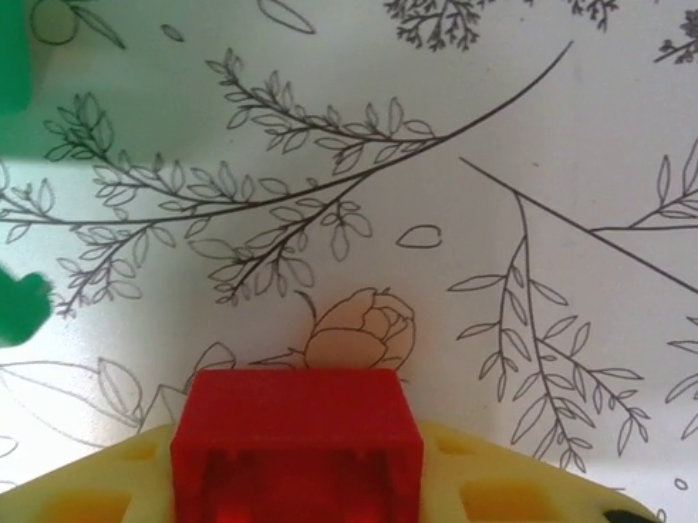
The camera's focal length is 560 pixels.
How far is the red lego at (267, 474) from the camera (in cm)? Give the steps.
Real size ≈ 3.1 cm
Edge pixels: (174, 474), (420, 474)
Size in the image = 420 - 174 = 246 px
Distance = focal length · real size / size in the image = 560 · 3.1 / 246 = 7.1 cm
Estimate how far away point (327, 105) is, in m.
0.082
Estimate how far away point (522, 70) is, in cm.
8.1
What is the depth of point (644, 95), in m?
0.082
